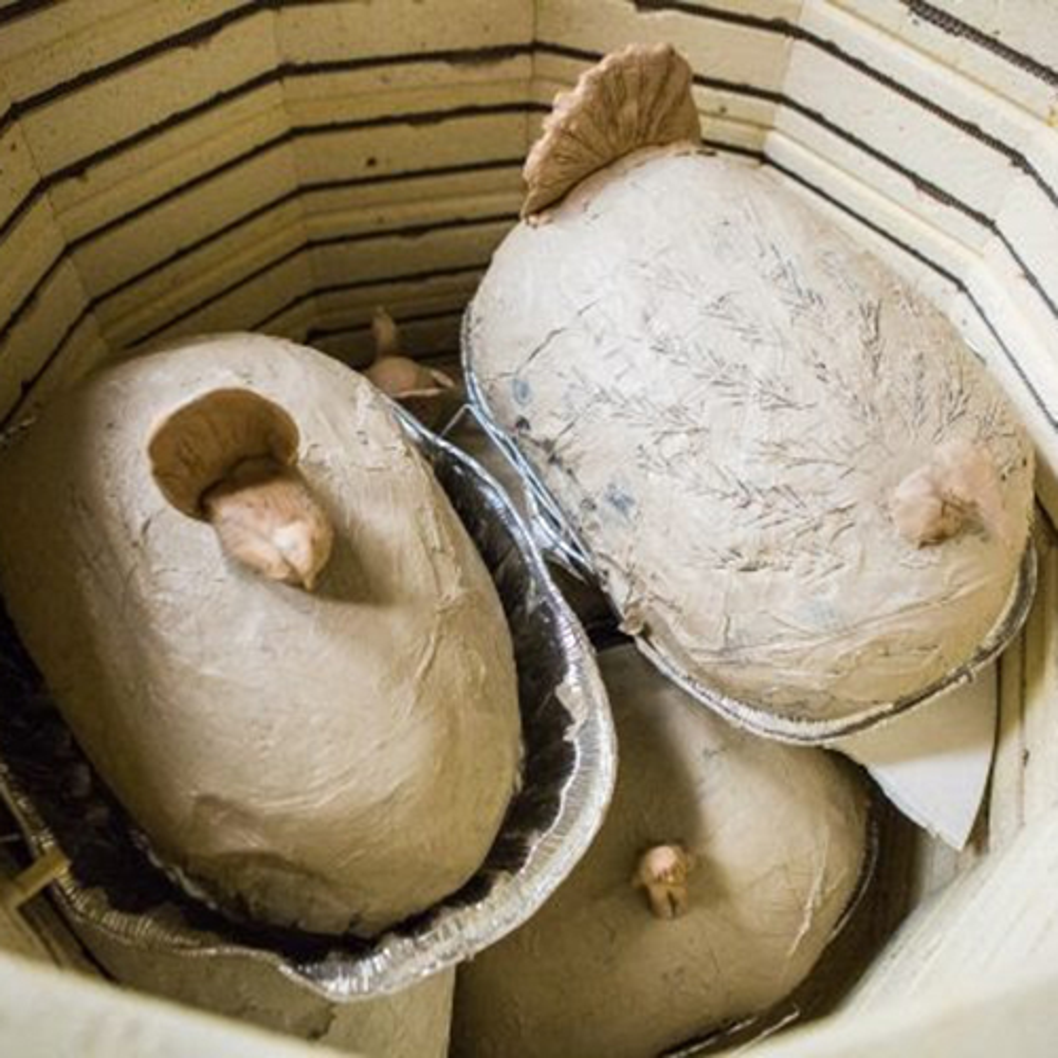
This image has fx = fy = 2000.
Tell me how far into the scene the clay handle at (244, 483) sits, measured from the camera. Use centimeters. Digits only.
111.8
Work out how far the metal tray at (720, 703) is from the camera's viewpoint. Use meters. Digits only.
1.300
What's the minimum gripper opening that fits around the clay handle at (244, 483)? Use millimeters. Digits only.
75
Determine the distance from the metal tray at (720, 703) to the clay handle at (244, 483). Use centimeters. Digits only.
36.4
